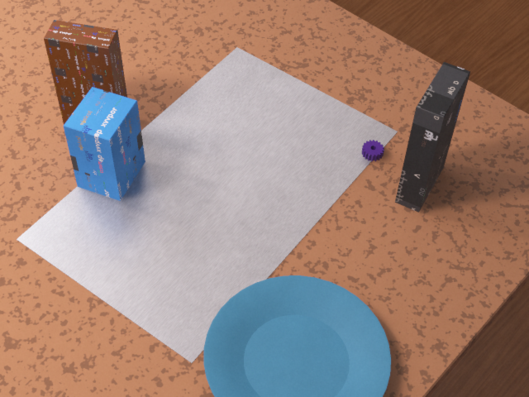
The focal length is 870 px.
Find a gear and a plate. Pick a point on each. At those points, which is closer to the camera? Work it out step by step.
Gear: at (373, 150), depth ≈ 120.4 cm
Plate: at (296, 342), depth ≈ 102.6 cm
Comparison: 102.6 < 120.4
Answer: plate
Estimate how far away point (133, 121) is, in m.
1.113
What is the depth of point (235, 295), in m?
1.046
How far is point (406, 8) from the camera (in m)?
2.601
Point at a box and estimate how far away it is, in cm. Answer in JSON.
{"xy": [105, 143], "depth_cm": 106.9}
